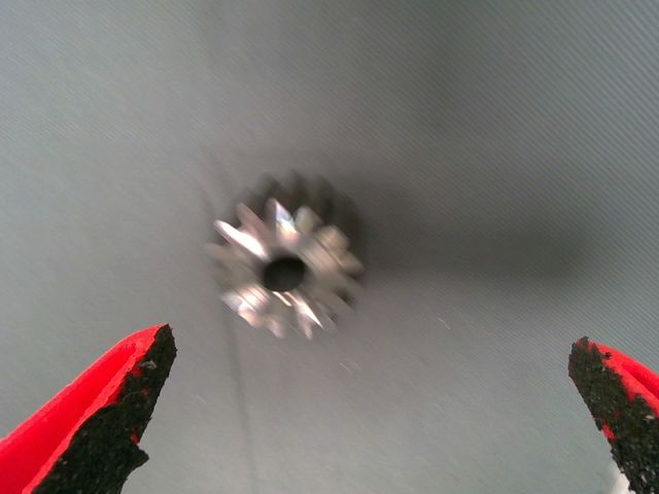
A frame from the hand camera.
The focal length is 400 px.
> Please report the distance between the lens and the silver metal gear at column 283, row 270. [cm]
11.8cm
